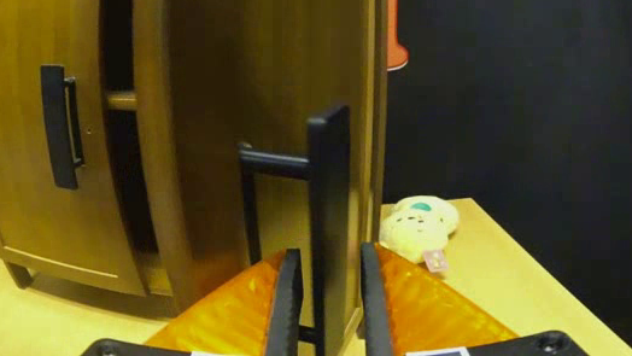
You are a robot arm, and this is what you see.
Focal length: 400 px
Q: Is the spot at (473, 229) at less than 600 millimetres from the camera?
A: No.
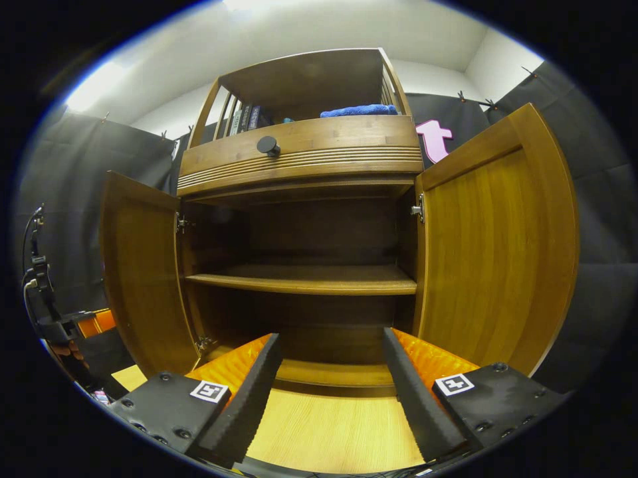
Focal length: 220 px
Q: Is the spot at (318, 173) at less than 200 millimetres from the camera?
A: No.
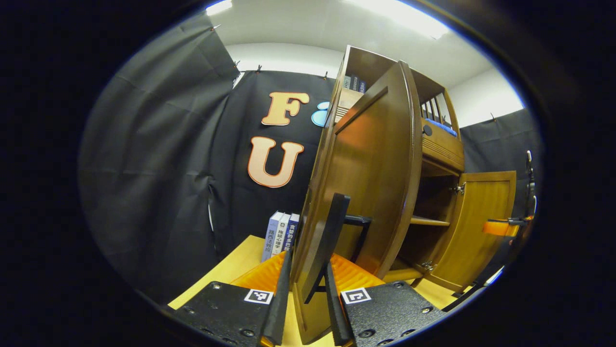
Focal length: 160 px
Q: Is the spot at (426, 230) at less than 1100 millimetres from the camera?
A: Yes.
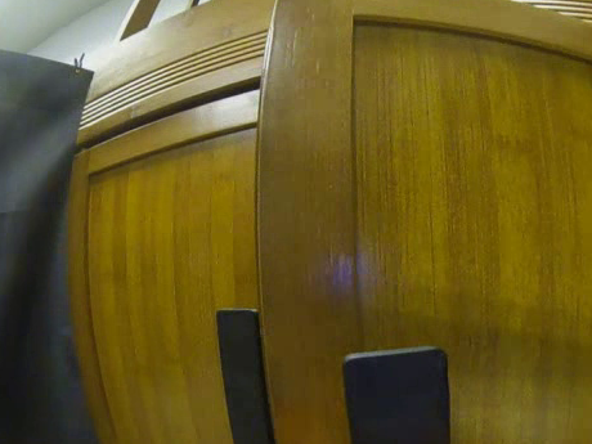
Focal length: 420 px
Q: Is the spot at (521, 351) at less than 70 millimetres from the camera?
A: No.
